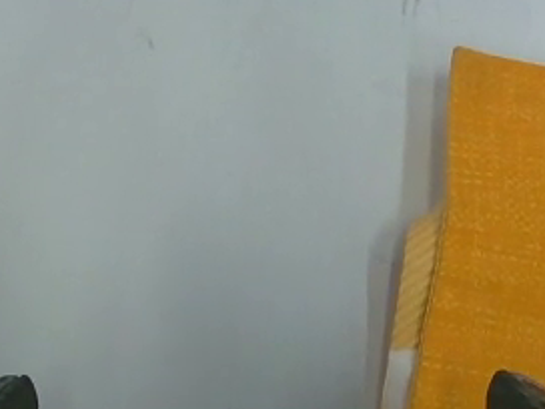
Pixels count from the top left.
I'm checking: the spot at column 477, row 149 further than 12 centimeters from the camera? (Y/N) Y.
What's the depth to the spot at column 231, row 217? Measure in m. 0.208
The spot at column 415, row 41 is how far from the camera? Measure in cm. 23.8
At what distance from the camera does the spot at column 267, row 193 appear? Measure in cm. 21.2
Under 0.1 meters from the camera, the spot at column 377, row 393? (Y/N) N.
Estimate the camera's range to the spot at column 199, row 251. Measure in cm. 20.3
